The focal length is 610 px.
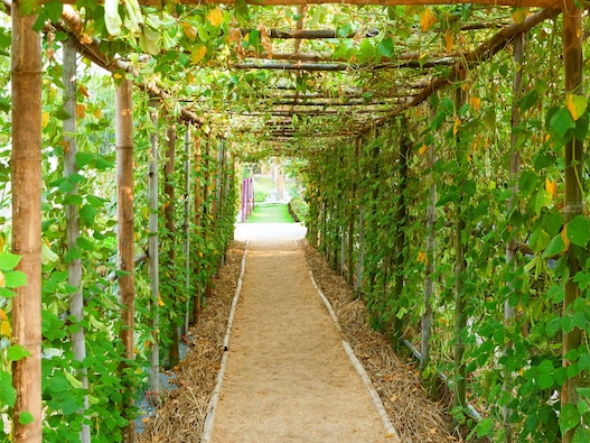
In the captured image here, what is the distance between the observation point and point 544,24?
2901 millimetres

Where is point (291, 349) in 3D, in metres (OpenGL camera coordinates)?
(-0.04, -1.35, -6.43)

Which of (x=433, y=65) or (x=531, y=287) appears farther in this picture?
(x=433, y=65)

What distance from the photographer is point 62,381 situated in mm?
2007

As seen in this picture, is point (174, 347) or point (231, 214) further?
point (231, 214)

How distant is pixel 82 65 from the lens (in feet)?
9.46

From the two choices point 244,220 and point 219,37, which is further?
point 244,220

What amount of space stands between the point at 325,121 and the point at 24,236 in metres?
6.14

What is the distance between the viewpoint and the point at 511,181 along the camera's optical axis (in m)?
2.95

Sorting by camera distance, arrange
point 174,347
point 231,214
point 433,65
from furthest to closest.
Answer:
point 231,214, point 174,347, point 433,65

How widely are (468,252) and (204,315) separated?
15.5ft

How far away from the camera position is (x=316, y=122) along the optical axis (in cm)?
788

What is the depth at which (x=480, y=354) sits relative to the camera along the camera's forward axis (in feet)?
9.86

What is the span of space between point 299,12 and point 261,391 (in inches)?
128

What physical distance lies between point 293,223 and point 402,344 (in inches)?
800

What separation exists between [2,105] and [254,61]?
2719mm

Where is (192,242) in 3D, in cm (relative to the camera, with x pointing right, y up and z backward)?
(-115, -24, -681)

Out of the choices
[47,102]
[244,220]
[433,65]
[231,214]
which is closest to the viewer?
[47,102]

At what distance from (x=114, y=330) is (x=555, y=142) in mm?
2262

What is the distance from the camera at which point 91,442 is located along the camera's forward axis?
2630 millimetres

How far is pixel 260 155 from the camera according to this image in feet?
49.5

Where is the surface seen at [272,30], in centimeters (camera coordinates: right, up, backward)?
(-12, 105, -339)

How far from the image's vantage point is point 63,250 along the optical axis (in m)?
2.38
